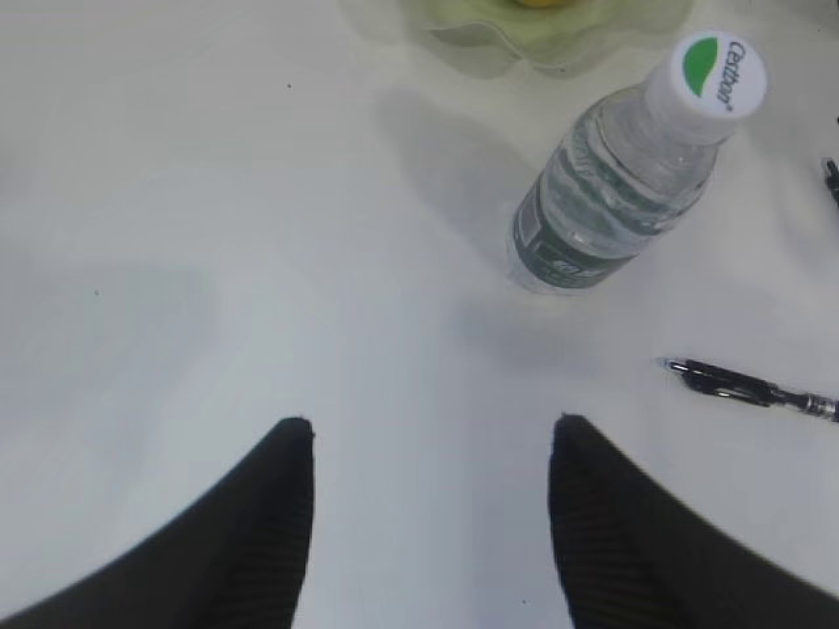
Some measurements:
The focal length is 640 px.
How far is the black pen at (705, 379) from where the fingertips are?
Close to 10.8 inches.
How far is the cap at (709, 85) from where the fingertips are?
Close to 5.7 inches.
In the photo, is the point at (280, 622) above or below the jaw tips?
The point at (280, 622) appears below the jaw tips in the photo.
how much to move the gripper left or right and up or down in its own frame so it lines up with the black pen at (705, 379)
Move the gripper 5.9 inches to the right and 3.7 inches down.
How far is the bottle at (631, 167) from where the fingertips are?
Close to 6.0 inches.
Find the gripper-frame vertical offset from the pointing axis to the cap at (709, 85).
The TCP, moving up or down in the gripper frame to center on the cap at (709, 85), needs to go 2.4 inches up.
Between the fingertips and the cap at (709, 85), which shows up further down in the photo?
In the photo, the fingertips appear further down.
